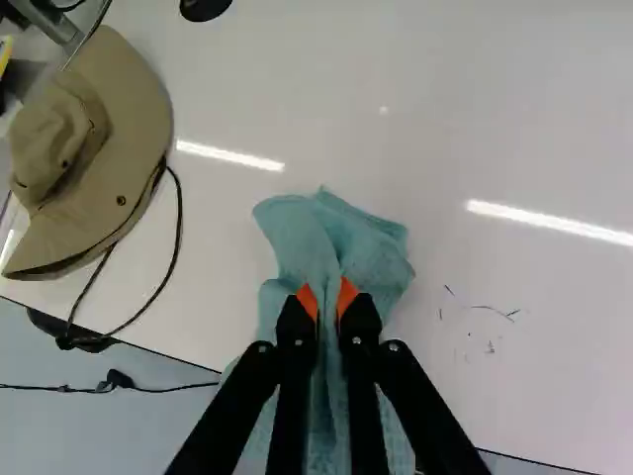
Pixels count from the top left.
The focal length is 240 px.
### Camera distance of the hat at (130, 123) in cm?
30.1 centimetres

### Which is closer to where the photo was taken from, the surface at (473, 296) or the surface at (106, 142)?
the surface at (473, 296)

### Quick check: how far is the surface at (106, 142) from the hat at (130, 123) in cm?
3.9 centimetres

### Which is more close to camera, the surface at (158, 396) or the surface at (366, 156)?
the surface at (366, 156)

